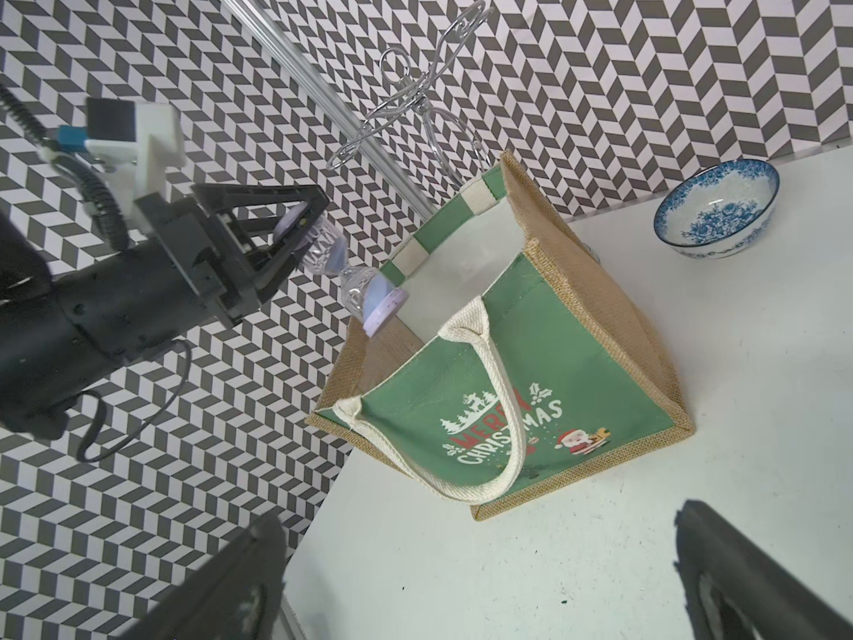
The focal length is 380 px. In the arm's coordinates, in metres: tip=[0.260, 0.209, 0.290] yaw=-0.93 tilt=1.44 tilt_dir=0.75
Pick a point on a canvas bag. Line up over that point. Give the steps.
Canvas bag: at (538, 393)
Spot straight below the gripper: below the picture
Offset right in the picture ≈ -0.035 m
Offset up in the picture ≈ 0.170 m
Picture right, in the arm's axes = (cos(yaw), sin(yaw)) = (cos(-0.93), sin(-0.93)) = (0.598, -0.802)
Picture up, in the arm's axes = (-sin(yaw), cos(yaw)) = (0.802, 0.598)
Move = offset right · picture right + offset up · picture up = -0.035 · (0.598, -0.802) + 0.170 · (0.802, 0.598) = (0.115, 0.130) m
New position = tip + move = (0.260, 0.209) + (0.115, 0.130) = (0.375, 0.339) m
Length of the move = √(0.115² + 0.130²) = 0.174 m
Lined up to begin with (within 0.02 m)? 0.174 ≥ 0.02, so no
